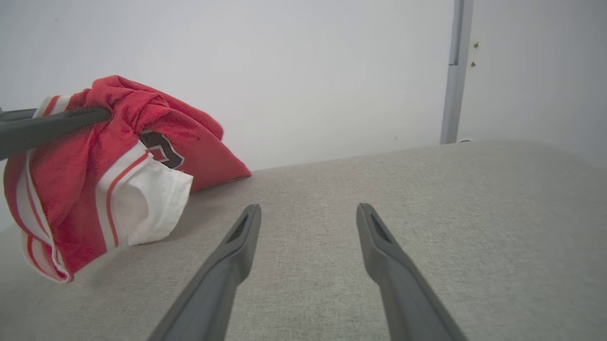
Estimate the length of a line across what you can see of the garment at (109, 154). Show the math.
Actual size ≈ 17.3 cm
Edge pixels: (80, 92), (151, 241)
Size in the image = √((151 − 80)² + (241 − 92)²) = 165 px
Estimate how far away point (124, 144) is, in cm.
22.5
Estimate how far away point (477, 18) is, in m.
0.481
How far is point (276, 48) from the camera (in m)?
0.483
